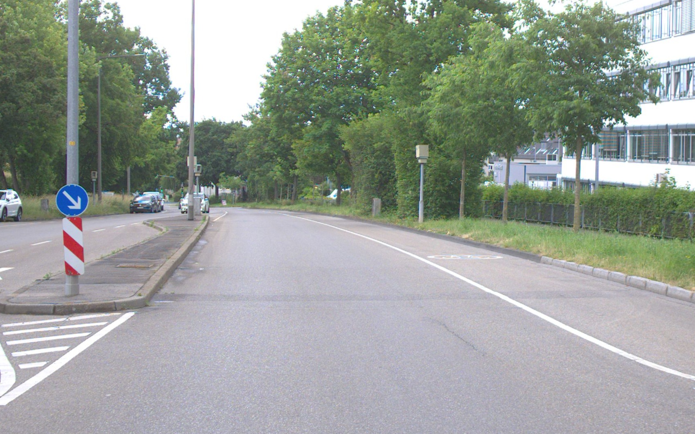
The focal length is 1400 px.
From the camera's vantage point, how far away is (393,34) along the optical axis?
56914 millimetres

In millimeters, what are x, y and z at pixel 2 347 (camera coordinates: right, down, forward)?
(-3365, 1269, 13663)

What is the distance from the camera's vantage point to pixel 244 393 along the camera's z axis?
10783 millimetres

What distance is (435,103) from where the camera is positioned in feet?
160

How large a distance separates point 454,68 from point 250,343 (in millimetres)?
36958

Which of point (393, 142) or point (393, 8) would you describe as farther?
point (393, 142)

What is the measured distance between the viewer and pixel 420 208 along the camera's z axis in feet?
179

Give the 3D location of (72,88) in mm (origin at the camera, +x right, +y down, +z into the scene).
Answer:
(-15071, -6979, 76677)

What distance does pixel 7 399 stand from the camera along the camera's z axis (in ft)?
34.0

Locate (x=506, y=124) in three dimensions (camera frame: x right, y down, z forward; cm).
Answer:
(461, -267, 4066)

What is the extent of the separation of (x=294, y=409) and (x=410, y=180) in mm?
46085

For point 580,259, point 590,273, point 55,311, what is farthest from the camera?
point 580,259

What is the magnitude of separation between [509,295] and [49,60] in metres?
59.2

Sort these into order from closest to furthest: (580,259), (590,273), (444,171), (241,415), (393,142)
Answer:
(241,415)
(590,273)
(580,259)
(444,171)
(393,142)

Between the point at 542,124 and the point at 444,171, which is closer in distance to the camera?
the point at 542,124

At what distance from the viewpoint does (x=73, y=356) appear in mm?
13045

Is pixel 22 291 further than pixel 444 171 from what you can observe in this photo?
No

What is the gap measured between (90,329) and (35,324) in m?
0.97

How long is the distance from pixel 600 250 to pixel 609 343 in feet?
41.3

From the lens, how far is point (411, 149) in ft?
182

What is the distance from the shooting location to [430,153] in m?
50.9

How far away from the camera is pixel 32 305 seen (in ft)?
57.9

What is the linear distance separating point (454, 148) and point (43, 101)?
32067 millimetres
